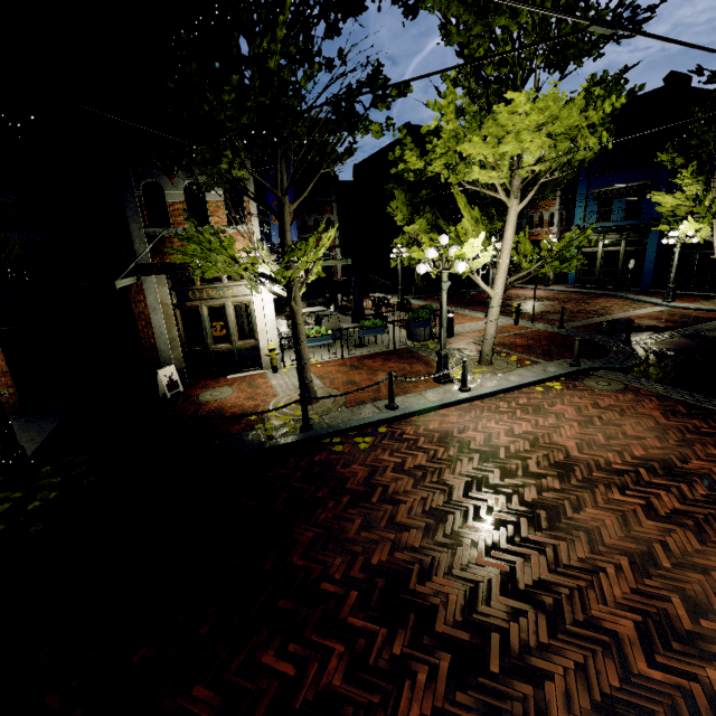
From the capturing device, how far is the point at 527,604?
3717 millimetres

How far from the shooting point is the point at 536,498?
5.23 metres

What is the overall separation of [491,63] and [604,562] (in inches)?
338

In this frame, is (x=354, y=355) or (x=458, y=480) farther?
(x=354, y=355)

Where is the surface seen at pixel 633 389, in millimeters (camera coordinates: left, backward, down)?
(-6644, -8625, 768)

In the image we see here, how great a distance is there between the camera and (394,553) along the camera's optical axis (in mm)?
4445

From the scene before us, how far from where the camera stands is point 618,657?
321 cm

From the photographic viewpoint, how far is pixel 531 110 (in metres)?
6.35

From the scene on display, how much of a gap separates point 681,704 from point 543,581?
4.14 feet

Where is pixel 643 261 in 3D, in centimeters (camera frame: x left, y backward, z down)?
(-1775, -2223, -601)

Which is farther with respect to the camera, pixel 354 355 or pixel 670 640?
pixel 354 355

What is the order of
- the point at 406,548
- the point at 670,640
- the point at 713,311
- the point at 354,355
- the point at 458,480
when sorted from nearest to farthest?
the point at 670,640
the point at 406,548
the point at 458,480
the point at 354,355
the point at 713,311

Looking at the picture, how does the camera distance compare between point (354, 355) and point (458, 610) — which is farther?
point (354, 355)

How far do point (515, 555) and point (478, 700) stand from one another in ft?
5.52

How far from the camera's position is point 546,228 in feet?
92.3

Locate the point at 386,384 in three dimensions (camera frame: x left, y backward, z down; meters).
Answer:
(-0.77, -9.65, 0.71)

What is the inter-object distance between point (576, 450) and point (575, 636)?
11.8 feet

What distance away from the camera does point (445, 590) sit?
12.9 feet

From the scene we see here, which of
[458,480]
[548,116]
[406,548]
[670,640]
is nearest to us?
[670,640]

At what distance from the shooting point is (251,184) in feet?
32.2

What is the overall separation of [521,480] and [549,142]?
6.55 metres

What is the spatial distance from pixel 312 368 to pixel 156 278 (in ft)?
16.4

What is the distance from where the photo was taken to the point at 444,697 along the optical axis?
3000 millimetres
